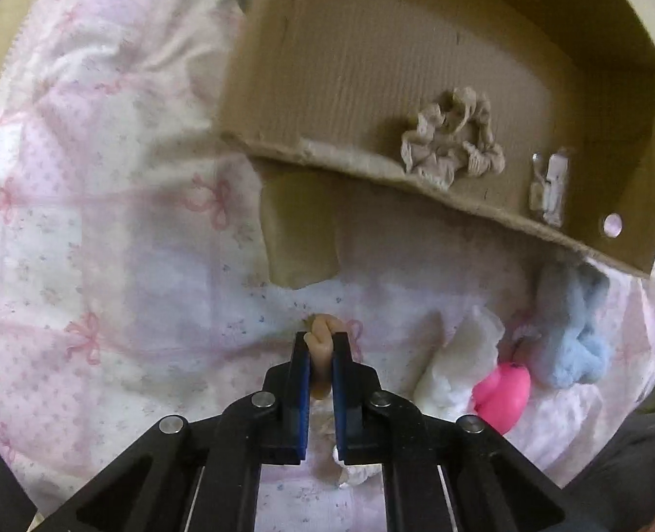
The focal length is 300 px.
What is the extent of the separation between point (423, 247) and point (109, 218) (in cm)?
14.8

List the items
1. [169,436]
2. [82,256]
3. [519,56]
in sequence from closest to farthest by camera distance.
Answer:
[169,436], [82,256], [519,56]

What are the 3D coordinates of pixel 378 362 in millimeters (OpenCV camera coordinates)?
(25, 47, 140)

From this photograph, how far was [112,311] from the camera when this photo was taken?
10.4 cm

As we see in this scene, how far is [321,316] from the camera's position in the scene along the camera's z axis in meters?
0.130

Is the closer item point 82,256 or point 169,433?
point 169,433

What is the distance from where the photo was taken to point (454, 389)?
5.02 inches

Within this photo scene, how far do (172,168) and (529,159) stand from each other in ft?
0.734

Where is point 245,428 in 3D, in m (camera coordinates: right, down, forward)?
(-0.021, 0.042, 0.068)

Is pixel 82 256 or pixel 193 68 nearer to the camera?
pixel 82 256

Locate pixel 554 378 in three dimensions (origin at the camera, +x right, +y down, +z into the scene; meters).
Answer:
(0.134, 0.067, 0.130)

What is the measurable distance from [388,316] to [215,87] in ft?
0.471

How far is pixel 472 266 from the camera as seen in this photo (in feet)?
0.509

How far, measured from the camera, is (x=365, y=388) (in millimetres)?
87

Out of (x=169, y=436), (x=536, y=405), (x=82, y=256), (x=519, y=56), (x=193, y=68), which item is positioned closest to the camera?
(x=169, y=436)

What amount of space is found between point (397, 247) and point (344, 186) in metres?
0.039

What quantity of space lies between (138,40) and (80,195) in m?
0.103

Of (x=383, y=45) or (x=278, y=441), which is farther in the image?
(x=383, y=45)

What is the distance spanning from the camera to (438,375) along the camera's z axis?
0.435ft

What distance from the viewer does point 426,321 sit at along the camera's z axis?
0.483 ft

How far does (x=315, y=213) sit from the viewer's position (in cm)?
12.5

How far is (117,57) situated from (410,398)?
0.252m

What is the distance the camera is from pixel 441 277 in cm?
15.0
